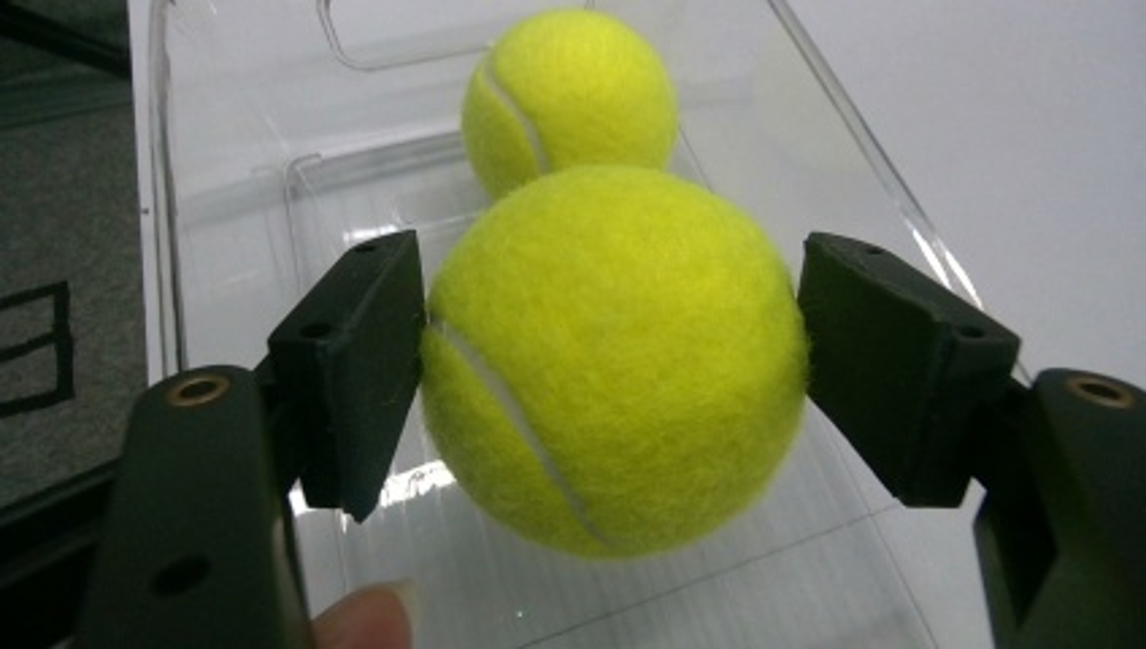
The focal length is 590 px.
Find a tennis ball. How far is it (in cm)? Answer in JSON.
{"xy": [571, 101], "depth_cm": 15.4}
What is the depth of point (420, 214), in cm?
21.5
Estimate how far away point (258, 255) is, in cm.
20.3
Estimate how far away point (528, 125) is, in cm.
15.8
